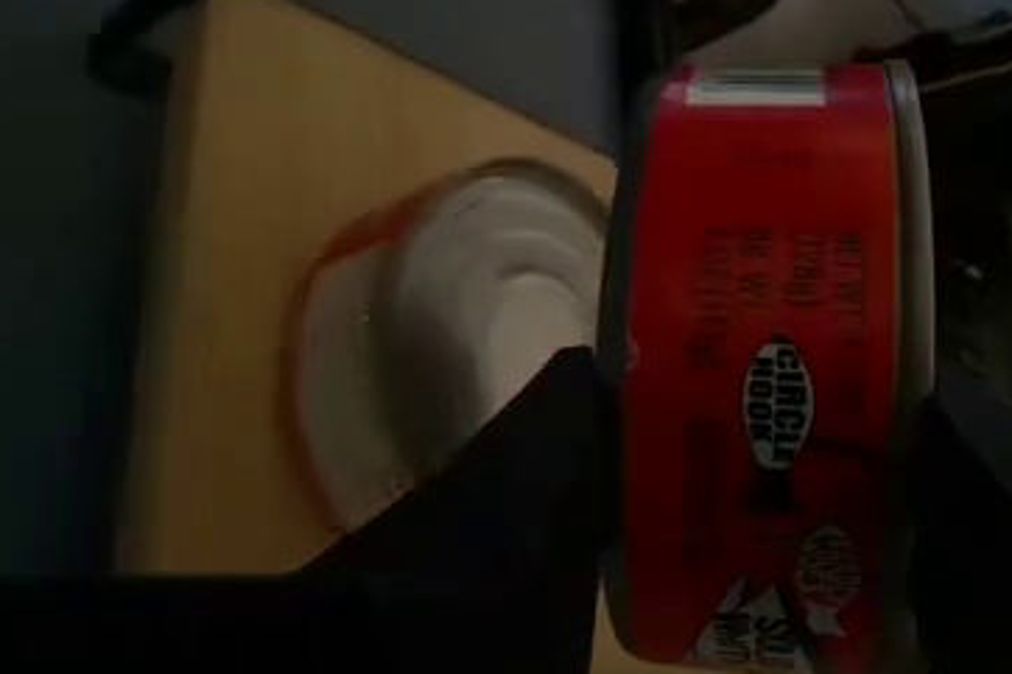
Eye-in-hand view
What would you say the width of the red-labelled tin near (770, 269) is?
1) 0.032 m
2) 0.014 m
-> 1) 0.032 m
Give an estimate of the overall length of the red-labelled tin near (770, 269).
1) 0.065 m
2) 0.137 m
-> 1) 0.065 m
